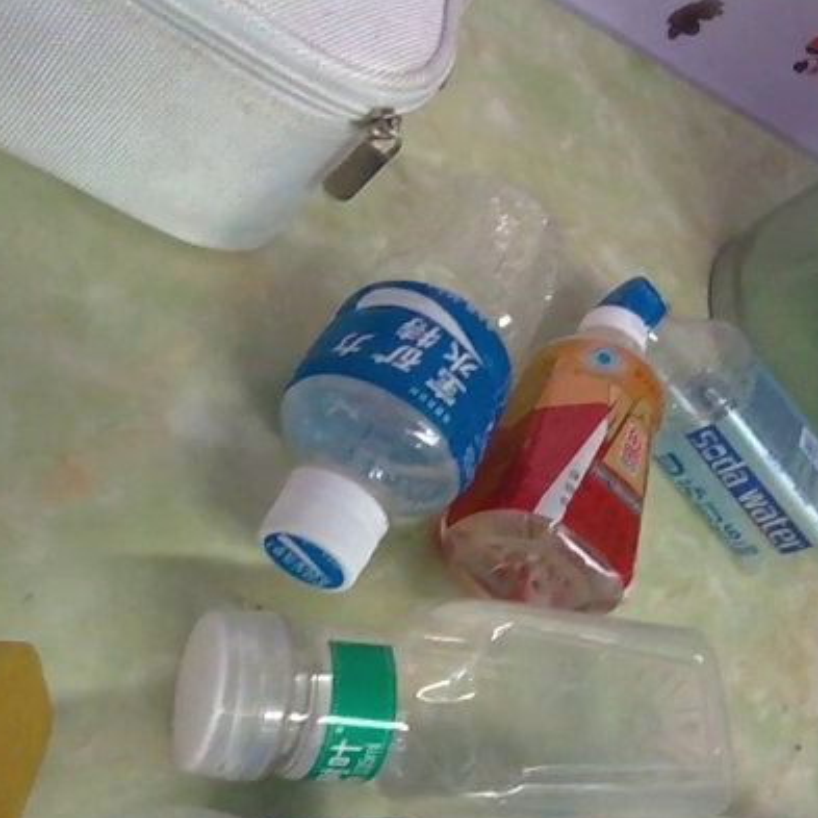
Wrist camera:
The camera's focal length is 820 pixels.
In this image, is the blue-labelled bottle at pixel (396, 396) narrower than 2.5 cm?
No.
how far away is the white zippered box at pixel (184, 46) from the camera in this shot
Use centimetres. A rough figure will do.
20
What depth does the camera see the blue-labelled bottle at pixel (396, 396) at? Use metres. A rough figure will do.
0.23
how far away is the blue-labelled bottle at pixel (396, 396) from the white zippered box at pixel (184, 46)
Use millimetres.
105
